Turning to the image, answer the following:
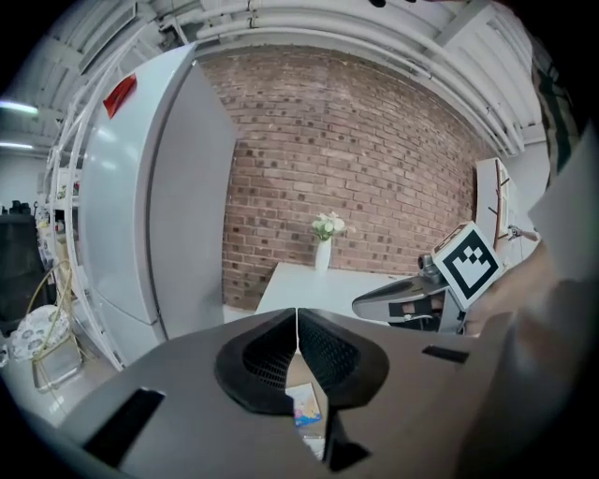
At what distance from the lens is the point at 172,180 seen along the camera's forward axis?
334 millimetres

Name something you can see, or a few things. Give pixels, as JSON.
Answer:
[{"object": "packet", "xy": [306, 409]}]

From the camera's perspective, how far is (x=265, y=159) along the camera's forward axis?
773 mm

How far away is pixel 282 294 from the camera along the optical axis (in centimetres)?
51.7

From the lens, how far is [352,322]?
0.078 metres

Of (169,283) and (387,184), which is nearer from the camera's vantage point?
(169,283)

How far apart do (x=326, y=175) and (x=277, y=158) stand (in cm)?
31.0

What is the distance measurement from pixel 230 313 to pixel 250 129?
1267 millimetres

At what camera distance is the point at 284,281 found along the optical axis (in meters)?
0.629

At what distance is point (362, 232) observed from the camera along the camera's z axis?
856 millimetres

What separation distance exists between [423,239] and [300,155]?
1.082 m

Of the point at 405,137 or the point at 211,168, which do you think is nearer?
the point at 211,168

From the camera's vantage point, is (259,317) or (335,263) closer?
(259,317)

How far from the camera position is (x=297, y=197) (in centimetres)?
81.5

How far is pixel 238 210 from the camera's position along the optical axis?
818 millimetres

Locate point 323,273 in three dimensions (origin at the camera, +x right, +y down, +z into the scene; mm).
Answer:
(150, 189, 787)

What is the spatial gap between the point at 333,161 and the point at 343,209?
30.3 cm

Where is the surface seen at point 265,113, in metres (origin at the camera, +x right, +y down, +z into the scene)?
(-0.206, -0.826, 0.720)
